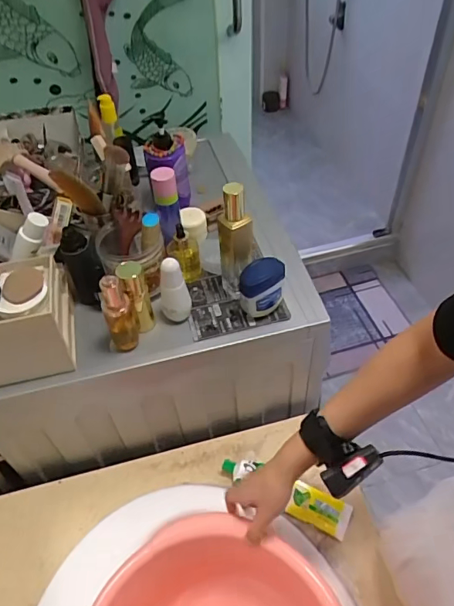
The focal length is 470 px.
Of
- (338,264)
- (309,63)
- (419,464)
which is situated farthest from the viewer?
(338,264)

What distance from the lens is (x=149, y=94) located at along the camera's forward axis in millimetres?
1450

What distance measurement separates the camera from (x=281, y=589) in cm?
70.0

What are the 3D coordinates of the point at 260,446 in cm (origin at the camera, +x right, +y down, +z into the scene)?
(5.7, 24.4, 80.2)

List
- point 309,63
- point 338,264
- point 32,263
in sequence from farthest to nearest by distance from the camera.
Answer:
point 338,264
point 309,63
point 32,263

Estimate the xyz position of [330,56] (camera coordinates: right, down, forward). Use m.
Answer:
(0.394, -0.939, 1.798)

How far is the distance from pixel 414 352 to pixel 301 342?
24.8cm

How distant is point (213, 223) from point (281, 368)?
0.943 ft

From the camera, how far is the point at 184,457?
793 millimetres

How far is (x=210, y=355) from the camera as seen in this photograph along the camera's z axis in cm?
68.2

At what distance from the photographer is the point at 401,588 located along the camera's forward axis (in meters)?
0.560

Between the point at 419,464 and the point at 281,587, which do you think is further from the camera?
the point at 419,464

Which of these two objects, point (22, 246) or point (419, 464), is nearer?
point (22, 246)

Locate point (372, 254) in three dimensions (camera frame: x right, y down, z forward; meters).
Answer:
(0.637, -0.211, 2.061)

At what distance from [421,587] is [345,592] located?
6.82 inches

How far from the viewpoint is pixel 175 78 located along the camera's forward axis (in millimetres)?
1529

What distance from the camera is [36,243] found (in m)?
0.661

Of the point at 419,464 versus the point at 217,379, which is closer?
the point at 217,379

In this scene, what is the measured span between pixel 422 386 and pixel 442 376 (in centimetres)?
2.2

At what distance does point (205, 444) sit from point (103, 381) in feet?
0.795

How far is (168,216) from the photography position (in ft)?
2.711

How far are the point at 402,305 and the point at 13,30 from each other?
5.484ft

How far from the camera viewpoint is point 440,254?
1887mm
